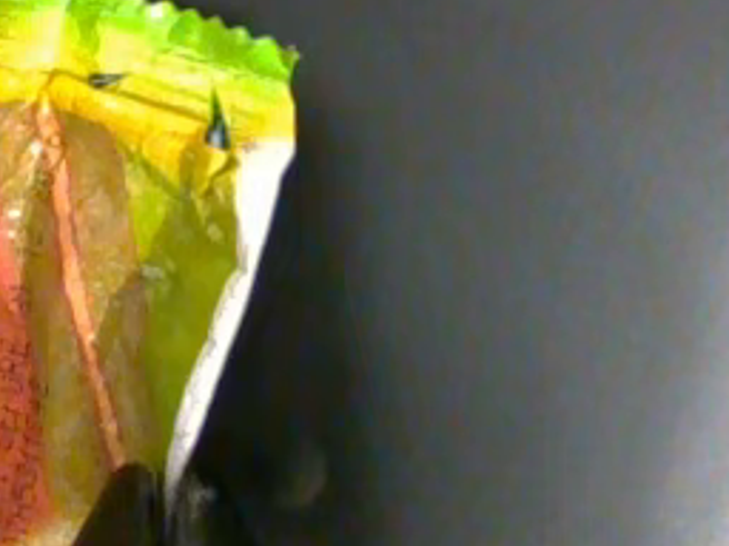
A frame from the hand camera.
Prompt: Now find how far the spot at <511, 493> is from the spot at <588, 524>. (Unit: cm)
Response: Somewhere around 0.8 centimetres.

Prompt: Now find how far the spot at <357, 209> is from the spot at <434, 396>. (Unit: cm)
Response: Somewhere around 2.0 centimetres.

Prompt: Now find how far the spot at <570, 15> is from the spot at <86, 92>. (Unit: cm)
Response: Somewhere around 4.7 centimetres.

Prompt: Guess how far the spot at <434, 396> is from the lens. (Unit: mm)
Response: About 98 millimetres.

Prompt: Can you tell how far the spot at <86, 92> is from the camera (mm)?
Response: I'd say 89 millimetres.

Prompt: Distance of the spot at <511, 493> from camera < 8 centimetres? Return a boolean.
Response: False

